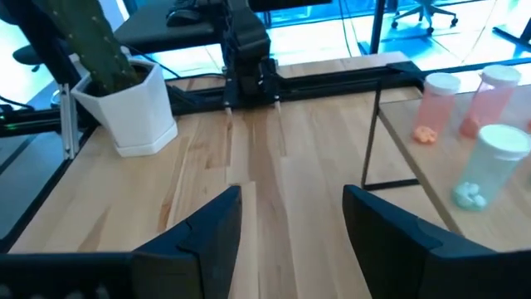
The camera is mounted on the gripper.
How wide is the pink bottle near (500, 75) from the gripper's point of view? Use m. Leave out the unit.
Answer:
0.028
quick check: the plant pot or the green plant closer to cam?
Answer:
green plant
